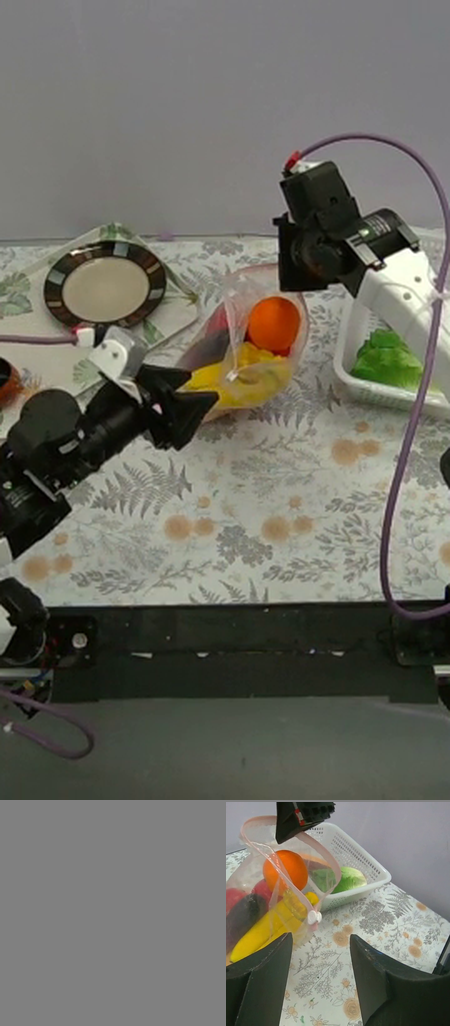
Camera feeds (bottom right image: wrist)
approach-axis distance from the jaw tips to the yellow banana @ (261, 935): 77 mm
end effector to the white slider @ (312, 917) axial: 47 mm
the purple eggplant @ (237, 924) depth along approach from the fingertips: 94 mm
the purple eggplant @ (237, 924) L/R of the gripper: Left
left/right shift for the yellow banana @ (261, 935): 95 mm to the left
